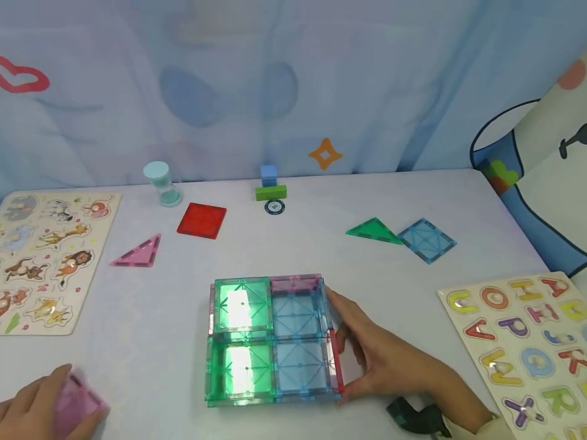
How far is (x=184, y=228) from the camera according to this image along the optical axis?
529 mm

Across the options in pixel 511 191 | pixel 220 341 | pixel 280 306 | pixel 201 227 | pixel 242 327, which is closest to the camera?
pixel 242 327

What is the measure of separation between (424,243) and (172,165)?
0.50 metres

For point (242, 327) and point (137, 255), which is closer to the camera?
point (242, 327)

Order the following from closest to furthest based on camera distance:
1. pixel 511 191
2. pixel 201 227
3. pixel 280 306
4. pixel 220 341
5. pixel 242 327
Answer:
pixel 242 327 < pixel 220 341 < pixel 280 306 < pixel 201 227 < pixel 511 191

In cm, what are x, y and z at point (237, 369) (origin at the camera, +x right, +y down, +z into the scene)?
(-7.8, 23.1, 40.1)

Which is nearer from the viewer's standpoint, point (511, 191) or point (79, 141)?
point (79, 141)

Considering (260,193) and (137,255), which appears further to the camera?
(260,193)

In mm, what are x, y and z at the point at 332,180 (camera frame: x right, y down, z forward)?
(82, -95, 635)

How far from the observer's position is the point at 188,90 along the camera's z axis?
1.416 feet

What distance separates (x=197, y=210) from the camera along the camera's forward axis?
552 millimetres

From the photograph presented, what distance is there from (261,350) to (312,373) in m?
0.08

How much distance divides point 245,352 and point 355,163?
44.0 centimetres

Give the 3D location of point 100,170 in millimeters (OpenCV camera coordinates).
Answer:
(-377, -108, 537)

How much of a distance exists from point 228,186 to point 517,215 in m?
0.56

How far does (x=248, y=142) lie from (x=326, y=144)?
0.15 metres

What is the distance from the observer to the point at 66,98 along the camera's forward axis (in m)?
0.41

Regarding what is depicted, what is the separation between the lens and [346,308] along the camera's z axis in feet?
1.32

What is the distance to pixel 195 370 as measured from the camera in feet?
1.32

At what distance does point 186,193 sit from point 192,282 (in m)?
0.21

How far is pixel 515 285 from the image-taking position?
503mm

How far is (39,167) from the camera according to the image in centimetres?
51.5

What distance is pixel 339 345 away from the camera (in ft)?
1.40
